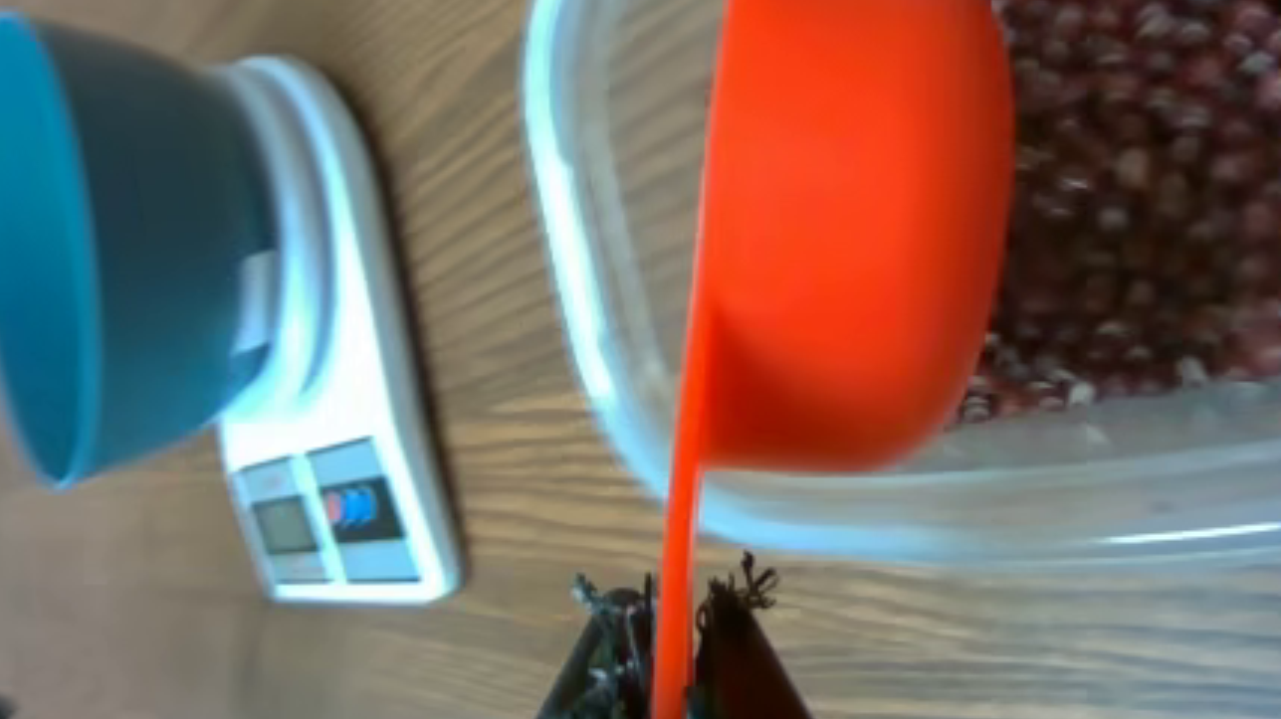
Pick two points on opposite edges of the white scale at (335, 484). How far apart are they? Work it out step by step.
Physical span: about 21.4 cm
Opposite edges: (244, 59), (362, 605)
Span in the image = sqrt((362 - 244)^2 + (605 - 59)^2) = 559 px
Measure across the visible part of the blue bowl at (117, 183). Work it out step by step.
Physical span: about 14.0 cm
Opposite edges: (88, 35), (157, 450)
Span in the image = sqrt((157 - 88)^2 + (450 - 35)^2) = 421 px
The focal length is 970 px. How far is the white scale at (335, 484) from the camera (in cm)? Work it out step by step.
Distance = focal length * physical span / span in the image = 970 * 21.4 / 559 = 37.1 cm
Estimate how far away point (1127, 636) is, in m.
0.186
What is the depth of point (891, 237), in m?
0.098
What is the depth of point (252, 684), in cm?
50.6
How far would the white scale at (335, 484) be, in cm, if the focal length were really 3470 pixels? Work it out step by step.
Distance = focal length * physical span / span in the image = 3470 * 21.4 / 559 = 132.8 cm
